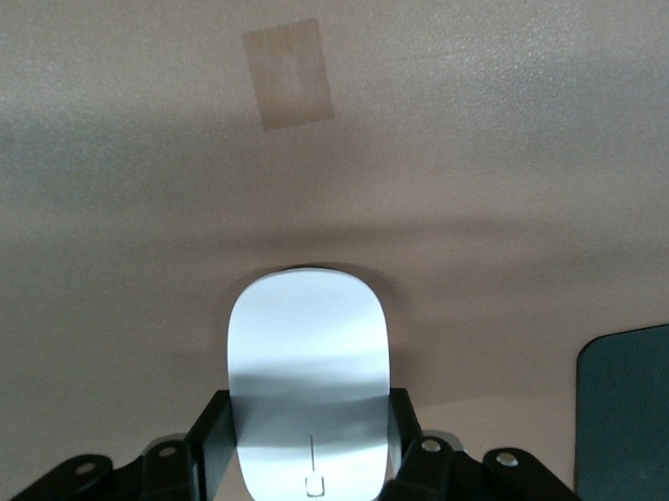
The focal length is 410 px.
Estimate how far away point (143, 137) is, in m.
0.134
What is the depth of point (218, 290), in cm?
15.3
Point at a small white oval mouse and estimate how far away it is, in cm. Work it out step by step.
Pixel: (309, 364)
Edge pixels: (229, 384), (389, 384)
Size in pixels = 389 - 229 = 160 px
Actual size ~ 5.9 cm
Distance = focal length * actual size / size in pixels = 410 * 5.9 / 160 = 15.1 cm
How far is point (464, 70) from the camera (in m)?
0.131
